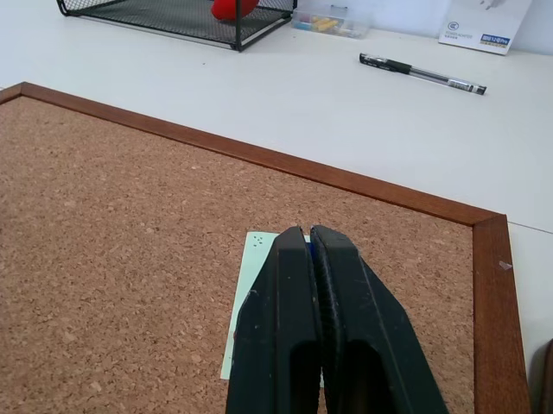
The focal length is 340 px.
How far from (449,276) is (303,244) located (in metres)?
0.117

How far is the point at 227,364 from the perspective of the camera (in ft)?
0.424

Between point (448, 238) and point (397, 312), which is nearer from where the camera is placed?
point (397, 312)

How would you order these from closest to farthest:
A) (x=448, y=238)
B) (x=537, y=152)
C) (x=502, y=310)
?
(x=502, y=310)
(x=448, y=238)
(x=537, y=152)

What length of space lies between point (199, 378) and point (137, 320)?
0.036 meters

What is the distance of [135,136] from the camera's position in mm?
245

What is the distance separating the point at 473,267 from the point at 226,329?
0.409 ft

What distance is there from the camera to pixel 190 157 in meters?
0.228

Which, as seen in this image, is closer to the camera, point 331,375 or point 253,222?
point 331,375

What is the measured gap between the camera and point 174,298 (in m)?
0.149

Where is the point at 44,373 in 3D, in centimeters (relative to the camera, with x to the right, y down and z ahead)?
(-8.3, 6.1, 12.3)

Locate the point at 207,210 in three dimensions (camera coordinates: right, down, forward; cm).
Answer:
(-3.6, 0.1, 19.1)

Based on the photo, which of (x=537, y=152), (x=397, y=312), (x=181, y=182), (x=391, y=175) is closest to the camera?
(x=397, y=312)

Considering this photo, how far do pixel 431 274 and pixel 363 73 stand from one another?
0.940 feet

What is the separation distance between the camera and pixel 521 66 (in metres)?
0.426

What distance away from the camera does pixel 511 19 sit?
1.420 ft

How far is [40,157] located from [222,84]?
18.3cm

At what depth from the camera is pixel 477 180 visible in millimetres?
241

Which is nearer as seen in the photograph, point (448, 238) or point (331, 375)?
point (331, 375)

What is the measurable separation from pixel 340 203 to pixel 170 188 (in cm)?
10.1

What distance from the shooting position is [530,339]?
0.503ft

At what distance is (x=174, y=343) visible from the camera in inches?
5.27

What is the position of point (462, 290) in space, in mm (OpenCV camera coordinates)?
(90, 39, 159)
